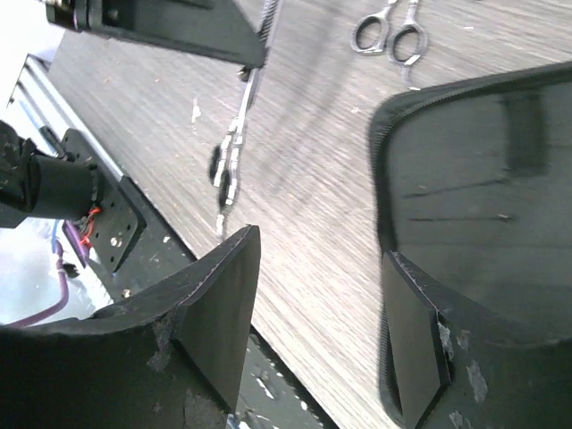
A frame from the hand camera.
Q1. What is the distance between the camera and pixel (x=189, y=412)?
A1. 3.3in

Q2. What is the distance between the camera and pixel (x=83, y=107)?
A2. 19.5in

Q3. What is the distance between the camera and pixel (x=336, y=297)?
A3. 10.2in

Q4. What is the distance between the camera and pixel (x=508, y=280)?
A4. 7.4in

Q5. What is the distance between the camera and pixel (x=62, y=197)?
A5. 15.8in

